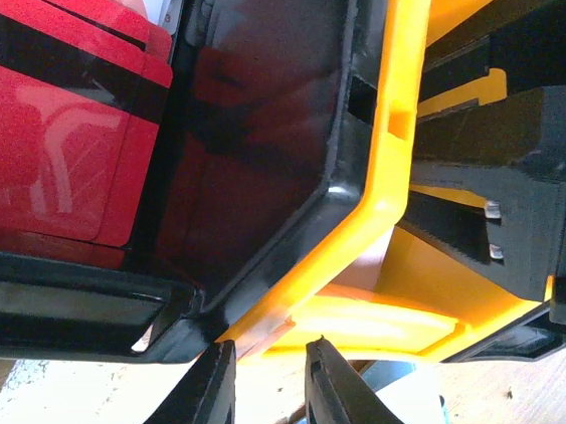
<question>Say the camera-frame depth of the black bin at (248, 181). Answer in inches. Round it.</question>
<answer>Along the camera's viewing axis, the black bin at (248, 181) is 3 in out.</answer>
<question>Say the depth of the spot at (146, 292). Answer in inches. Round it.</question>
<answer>Along the camera's viewing axis, the spot at (146, 292) is 3 in out.</answer>
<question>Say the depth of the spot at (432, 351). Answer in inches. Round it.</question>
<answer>Along the camera's viewing axis, the spot at (432, 351) is 6 in out.</answer>
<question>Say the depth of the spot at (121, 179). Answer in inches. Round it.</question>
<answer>Along the camera's viewing axis, the spot at (121, 179) is 4 in out.</answer>
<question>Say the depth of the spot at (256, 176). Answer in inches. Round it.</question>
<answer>Along the camera's viewing axis, the spot at (256, 176) is 3 in out.</answer>
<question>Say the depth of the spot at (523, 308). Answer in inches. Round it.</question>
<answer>Along the camera's viewing axis, the spot at (523, 308) is 6 in out.</answer>
